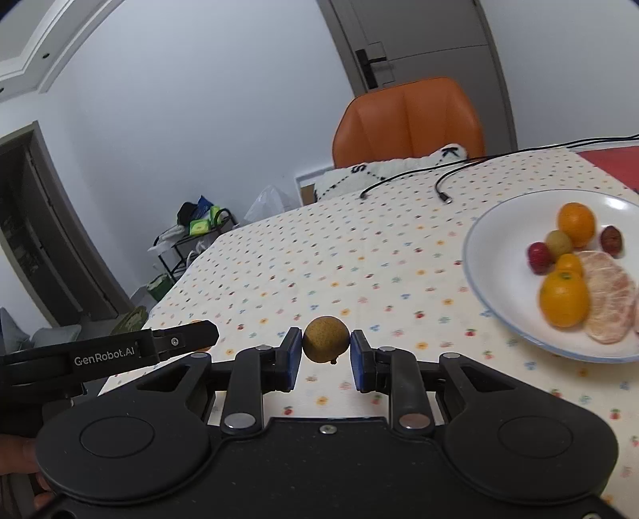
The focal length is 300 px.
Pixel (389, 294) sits 26.3 cm from the camera.
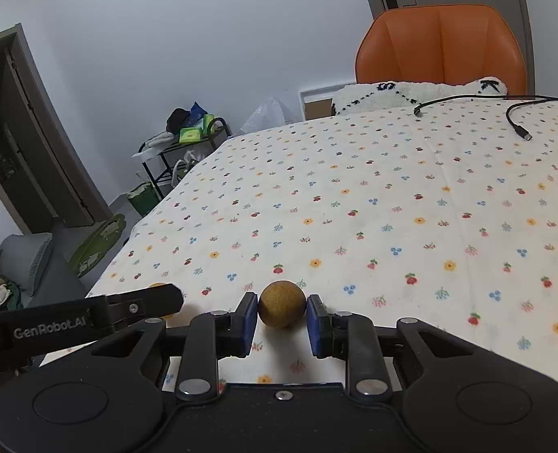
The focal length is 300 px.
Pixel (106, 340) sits 7.4 cm from the camera.
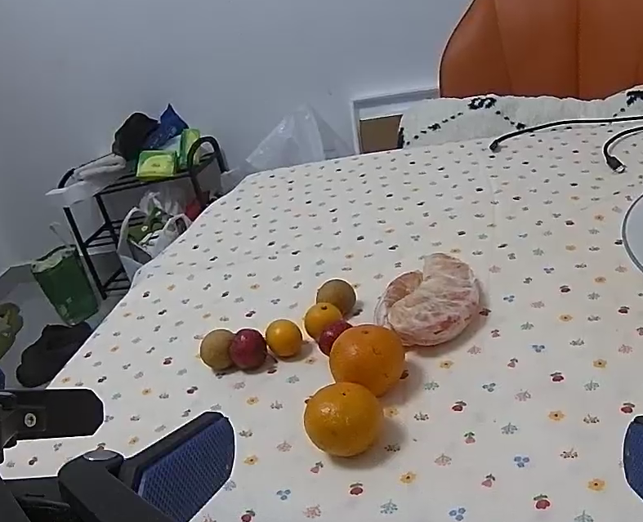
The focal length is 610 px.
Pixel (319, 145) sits 180.3 cm from the camera.
